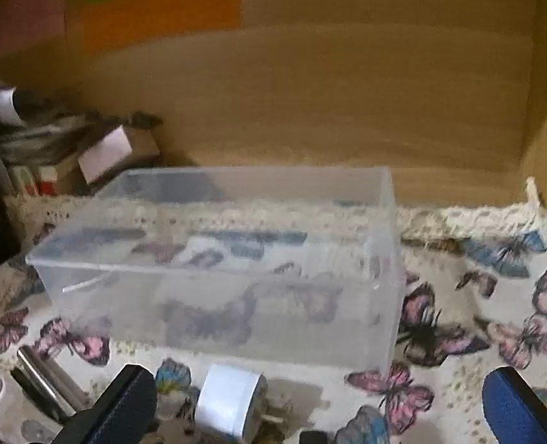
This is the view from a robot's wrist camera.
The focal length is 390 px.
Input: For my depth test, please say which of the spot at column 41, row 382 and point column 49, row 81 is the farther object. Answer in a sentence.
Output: Of the two, the spot at column 41, row 382 and point column 49, row 81, the farther is point column 49, row 81.
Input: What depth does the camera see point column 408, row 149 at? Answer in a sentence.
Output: Measured from the camera, point column 408, row 149 is 0.419 m away.
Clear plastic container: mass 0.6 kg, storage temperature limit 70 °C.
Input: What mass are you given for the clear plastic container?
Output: 0.6 kg
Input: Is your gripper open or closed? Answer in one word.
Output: Open
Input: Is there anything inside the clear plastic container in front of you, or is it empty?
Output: The clear plastic container is empty.
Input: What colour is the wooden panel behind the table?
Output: Light brown
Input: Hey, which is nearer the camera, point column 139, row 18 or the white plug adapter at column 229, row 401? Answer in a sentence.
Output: Measured from the camera, the closer of point column 139, row 18 and the white plug adapter at column 229, row 401 is the white plug adapter at column 229, row 401.
